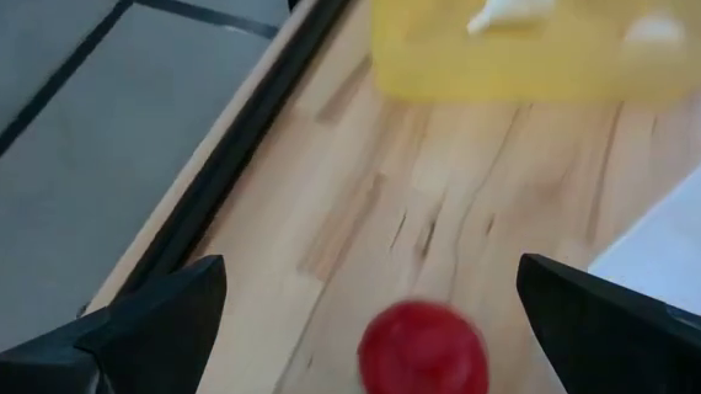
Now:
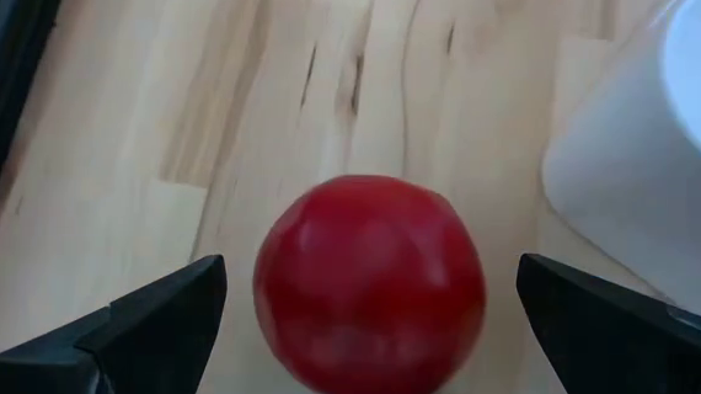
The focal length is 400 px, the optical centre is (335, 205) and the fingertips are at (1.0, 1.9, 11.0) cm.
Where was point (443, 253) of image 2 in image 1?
[469, 355]
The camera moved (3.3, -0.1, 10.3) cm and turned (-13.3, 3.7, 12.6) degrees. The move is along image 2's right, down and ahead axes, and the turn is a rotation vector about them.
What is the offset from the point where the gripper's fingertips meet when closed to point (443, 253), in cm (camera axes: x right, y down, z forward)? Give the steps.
In image 1: (469, 355)
Lens distortion: small
With the camera's turn undone = (469, 355) rotated by (13.3, -3.7, -12.6) degrees = (453, 227)
Shift in y = 227 - 253 = -26 px
Pixels from centre = 227 - 205 = 22 px
Depth = (focal length · move down - pixels from centre · move ahead) / shift = (400 · (-0.1) - 22 · 10.3) / (-26) = (-40 - 226.6) / (-26) = -266.6 / (-26) = 10.3 cm
Right of the camera = (x - centre x) · depth / focal length = (443 - 335) · 10.3 / 400 = 2.8 cm
Down from the camera = (y - centre y) · depth / focal length = (253 - 205) · 10.3 / 400 = 1.2 cm
From the fingertips = (right, down, depth) - fingertips = (2.8, 1.2, 10.3) - (1.0, 1.9, 11.0) = (1.8, -0.7, -0.7) cm
Would closing now pinch that exact spot? yes
